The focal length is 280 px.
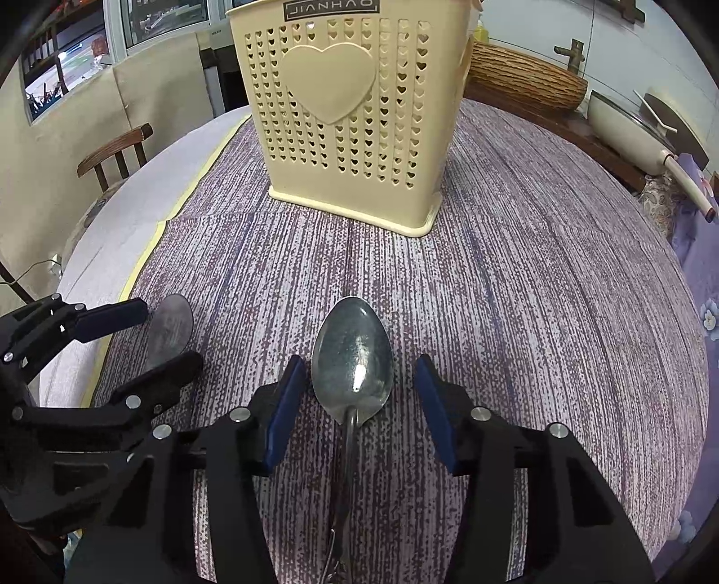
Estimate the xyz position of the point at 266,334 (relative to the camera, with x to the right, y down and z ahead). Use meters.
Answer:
(-0.048, 0.023, 0.138)

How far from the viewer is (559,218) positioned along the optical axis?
201 mm

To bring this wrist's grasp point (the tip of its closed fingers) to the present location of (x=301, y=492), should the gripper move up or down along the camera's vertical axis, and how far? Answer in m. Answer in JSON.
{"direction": "down", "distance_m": 0.049}

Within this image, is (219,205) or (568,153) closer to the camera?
(219,205)

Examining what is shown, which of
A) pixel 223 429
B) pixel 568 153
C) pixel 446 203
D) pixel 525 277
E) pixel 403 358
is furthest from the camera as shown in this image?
pixel 568 153

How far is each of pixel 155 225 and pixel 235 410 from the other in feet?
0.707

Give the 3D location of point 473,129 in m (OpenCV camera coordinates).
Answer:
(0.158, -0.223, 0.311)

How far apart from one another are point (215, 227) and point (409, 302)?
0.154 meters

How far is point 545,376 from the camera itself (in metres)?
0.120

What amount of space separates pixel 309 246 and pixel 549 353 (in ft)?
0.528

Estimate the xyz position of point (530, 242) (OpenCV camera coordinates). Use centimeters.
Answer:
(13.0, -3.7, 17.9)

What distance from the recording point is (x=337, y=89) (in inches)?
4.56

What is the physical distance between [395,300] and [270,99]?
0.146m

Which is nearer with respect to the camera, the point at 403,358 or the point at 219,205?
the point at 403,358

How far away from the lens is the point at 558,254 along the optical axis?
172mm

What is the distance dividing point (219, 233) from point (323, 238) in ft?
0.270

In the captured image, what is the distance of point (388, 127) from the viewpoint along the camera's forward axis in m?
0.128

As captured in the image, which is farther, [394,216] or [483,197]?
[483,197]

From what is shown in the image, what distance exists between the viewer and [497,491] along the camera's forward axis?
0.044m

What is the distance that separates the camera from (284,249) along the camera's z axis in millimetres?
173

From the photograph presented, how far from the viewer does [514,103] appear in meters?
0.478

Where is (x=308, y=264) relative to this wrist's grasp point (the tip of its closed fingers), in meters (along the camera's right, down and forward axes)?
(-0.032, -0.053, 0.036)

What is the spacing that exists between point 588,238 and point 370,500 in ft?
0.867

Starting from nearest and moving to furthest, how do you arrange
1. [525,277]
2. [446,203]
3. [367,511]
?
[367,511] < [525,277] < [446,203]

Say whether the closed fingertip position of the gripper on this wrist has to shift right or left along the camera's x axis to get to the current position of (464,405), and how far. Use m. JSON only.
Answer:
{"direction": "right", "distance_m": 0.033}

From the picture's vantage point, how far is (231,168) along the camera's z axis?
241mm

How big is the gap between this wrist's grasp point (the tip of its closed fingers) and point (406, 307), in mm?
41
